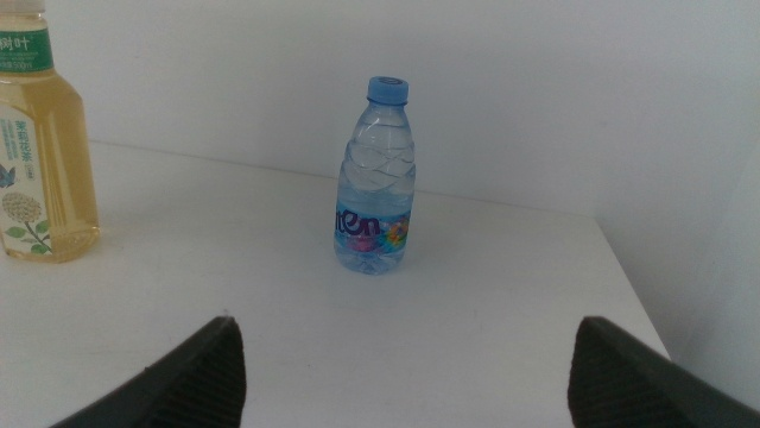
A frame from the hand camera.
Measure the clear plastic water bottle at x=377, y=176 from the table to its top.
about 6.5 inches
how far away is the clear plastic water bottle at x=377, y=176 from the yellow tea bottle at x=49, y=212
about 9.8 inches
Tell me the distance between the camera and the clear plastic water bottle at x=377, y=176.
about 16.7 inches
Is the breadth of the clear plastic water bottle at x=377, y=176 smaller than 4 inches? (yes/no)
yes
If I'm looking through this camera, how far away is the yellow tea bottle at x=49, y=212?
about 16.1 inches
